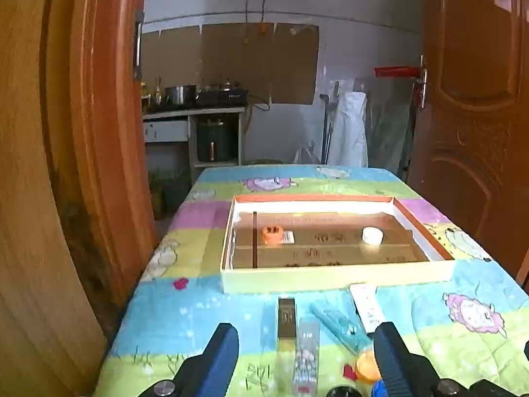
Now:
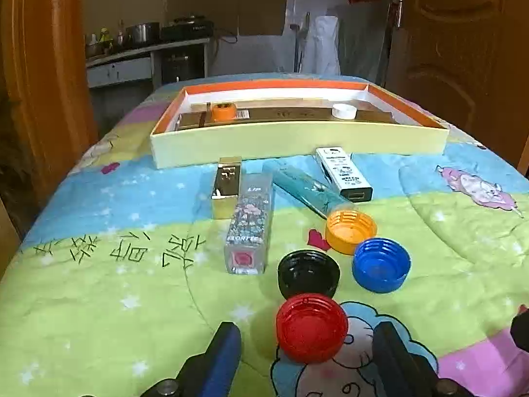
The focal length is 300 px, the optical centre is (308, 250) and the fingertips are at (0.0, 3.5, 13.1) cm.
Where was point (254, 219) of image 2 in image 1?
[310, 363]
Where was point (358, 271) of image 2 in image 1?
out of view
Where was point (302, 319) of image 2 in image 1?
out of view
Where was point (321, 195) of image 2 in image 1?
[354, 338]
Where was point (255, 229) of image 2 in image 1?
[311, 371]
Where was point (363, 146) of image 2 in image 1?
[386, 282]
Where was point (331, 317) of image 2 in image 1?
out of view
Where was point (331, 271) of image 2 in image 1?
out of view
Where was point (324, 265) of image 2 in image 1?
[354, 396]
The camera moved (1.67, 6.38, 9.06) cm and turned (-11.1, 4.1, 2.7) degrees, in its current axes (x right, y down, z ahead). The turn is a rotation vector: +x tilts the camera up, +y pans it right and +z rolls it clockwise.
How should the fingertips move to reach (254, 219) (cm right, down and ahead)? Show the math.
Match in image 1: (310, 363)
Lens distortion: too large to triangulate
Depth ≈ 16.0 cm
Right of the camera = (x - centre x) * depth / focal length = (254 - 308) * 16.0 / 300 = -2.9 cm
Down from the camera = (y - centre y) * depth / focal length = (219 - 250) * 16.0 / 300 = -1.7 cm
From the fingertips = (right, down, depth) - fingertips = (-2.9, -1.7, 16.0) - (0.0, 3.5, 13.1) = (-2.9, -5.2, 2.9) cm
Between the fingers? no
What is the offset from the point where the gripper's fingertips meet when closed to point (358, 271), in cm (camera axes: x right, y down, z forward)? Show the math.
Match in image 1: out of view, so can't triangulate
Depth ≈ 14.8 cm
Right of the camera = (x - centre x) * depth / focal length = (358 - 308) * 14.8 / 300 = 2.5 cm
Down from the camera = (y - centre y) * depth / focal length = (271 - 250) * 14.8 / 300 = 1.0 cm
From the fingertips = (right, down, depth) - fingertips = (2.5, 1.0, 14.8) - (0.0, 3.5, 13.1) = (2.5, -2.5, 1.7) cm
Between the fingers? no
